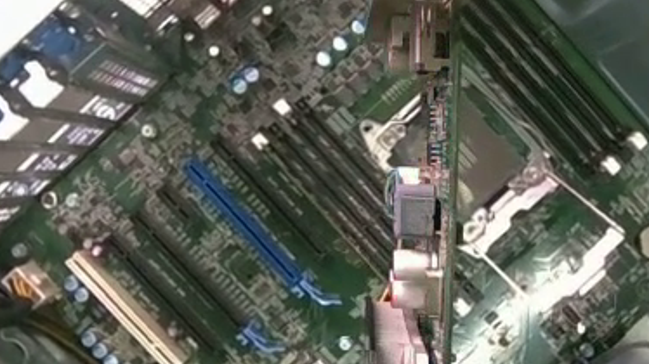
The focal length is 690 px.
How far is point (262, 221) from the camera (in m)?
0.387
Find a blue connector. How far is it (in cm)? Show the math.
Location: (198, 174)
Edges: (185, 165), (325, 304)
Size in the image = sqrt((325 - 185)**2 + (304 - 165)**2) = 197 px
True size ~ 10.9 cm
Depth = focal length * true size / size in the image = 690 * 10.9 / 197 = 38.2 cm
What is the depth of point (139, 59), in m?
0.326
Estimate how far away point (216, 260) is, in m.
0.388
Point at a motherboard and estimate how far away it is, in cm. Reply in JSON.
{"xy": [214, 248], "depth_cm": 38.8}
